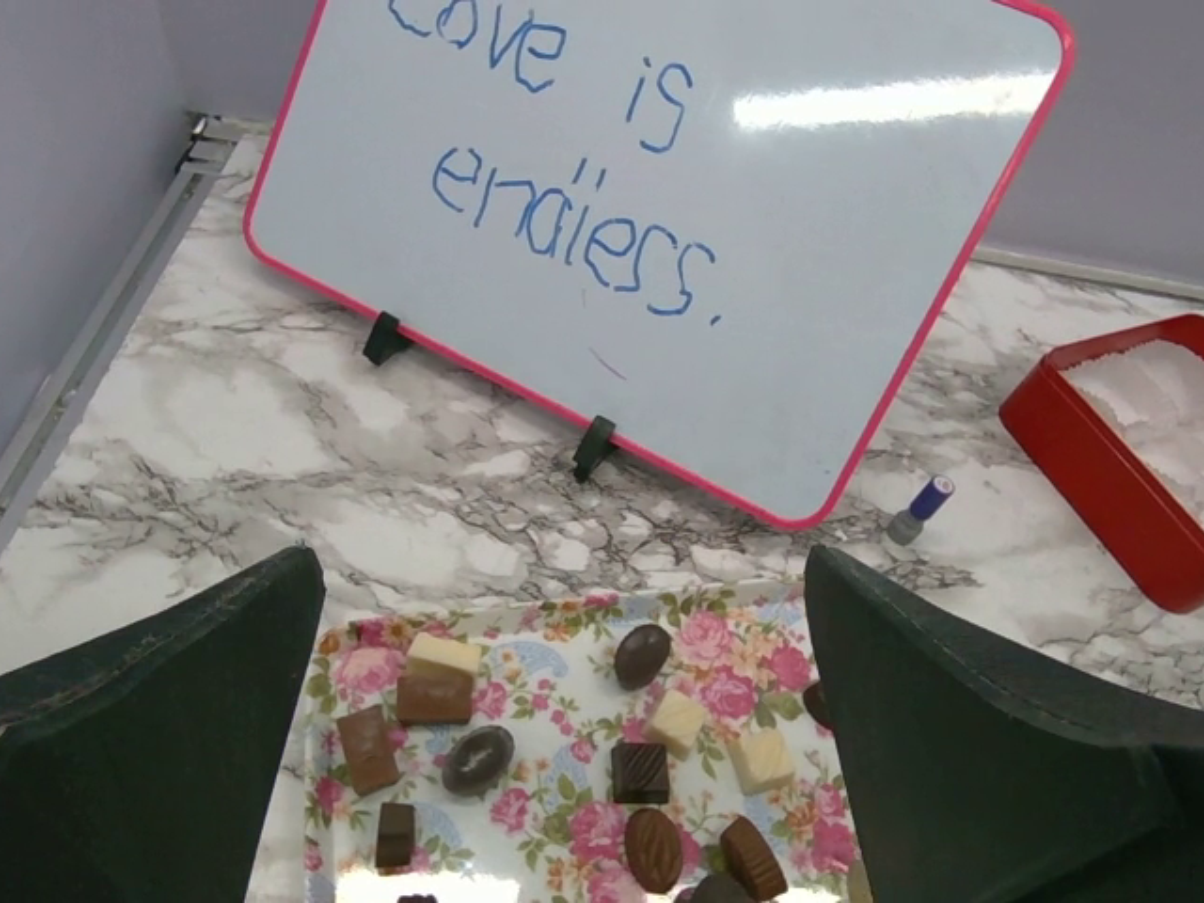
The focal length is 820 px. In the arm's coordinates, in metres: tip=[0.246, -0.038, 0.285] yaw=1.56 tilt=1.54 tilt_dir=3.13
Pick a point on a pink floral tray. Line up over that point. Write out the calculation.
Pink floral tray: at (518, 845)
Where the gripper would land: (484, 876)
Gap right in the image: about 0.015 m
Gap up in the image: about 0.013 m
Image right, in the arm's axes = (cos(yaw), sin(yaw)) = (cos(1.56), sin(1.56)) = (0.011, 1.000)
Image up, in the arm's axes = (-sin(yaw), cos(yaw)) = (-1.000, 0.011)
Move = gap right * image right + gap up * image up = 0.015 * (0.011, 1.000) + 0.013 * (-1.000, 0.011) = (-0.013, 0.015) m
Goal = tip + move = (0.246, -0.038) + (-0.013, 0.015) = (0.233, -0.023) m
Distance to move = sqrt((-0.013)^2 + 0.015^2) = 0.01985 m
Lined up to begin with (within 0.02 m)? 0.01985 < 0.02, so yes
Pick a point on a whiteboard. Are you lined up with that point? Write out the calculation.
Whiteboard: at (649, 196)
Where the gripper would land: (484, 876)
Gap right in the image: about 0.061 m
Gap up in the image: about 0.330 m
Image right, in the arm's axes = (cos(yaw), sin(yaw)) = (cos(1.56), sin(1.56)) = (0.011, 1.000)
Image up, in the arm's axes = (-sin(yaw), cos(yaw)) = (-1.000, 0.011)
Move = gap right * image right + gap up * image up = 0.061 * (0.011, 1.000) + 0.330 * (-1.000, 0.011) = (-0.329, 0.065) m
Goal = tip + move = (0.246, -0.038) + (-0.329, 0.065) = (-0.083, 0.027) m
Distance to move = sqrt((-0.329)^2 + 0.065^2) = 0.335 m
Lined up (within 0.02 m)? 0.335 >= 0.02, so no
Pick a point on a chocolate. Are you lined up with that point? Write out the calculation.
Chocolate: at (644, 648)
Where the gripper would land: (484, 876)
Gap right in the image: about 0.072 m
Gap up in the image: about 0.104 m
Image right, in the arm's axes = (cos(yaw), sin(yaw)) = (cos(1.56), sin(1.56)) = (0.011, 1.000)
Image up, in the arm's axes = (-sin(yaw), cos(yaw)) = (-1.000, 0.011)
Move = gap right * image right + gap up * image up = 0.072 * (0.011, 1.000) + 0.104 * (-1.000, 0.011) = (-0.103, 0.073) m
Goal = tip + move = (0.246, -0.038) + (-0.103, 0.073) = (0.143, 0.035) m
Distance to move = sqrt((-0.103)^2 + 0.073^2) = 0.126 m
Lined up (within 0.02 m)? 0.126 >= 0.02, so no
